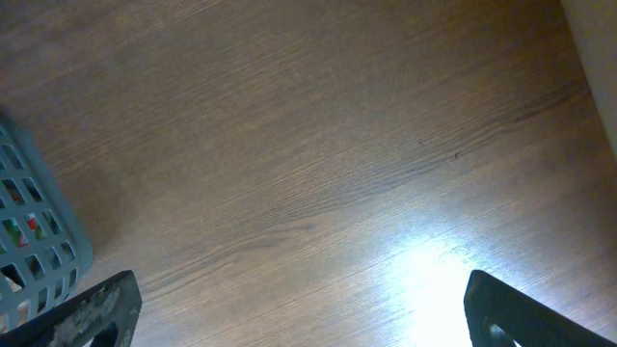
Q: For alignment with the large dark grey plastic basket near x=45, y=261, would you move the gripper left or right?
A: left
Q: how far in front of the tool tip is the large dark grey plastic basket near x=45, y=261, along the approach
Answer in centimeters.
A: 14.6 cm
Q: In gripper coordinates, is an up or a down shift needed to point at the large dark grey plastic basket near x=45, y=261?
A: down
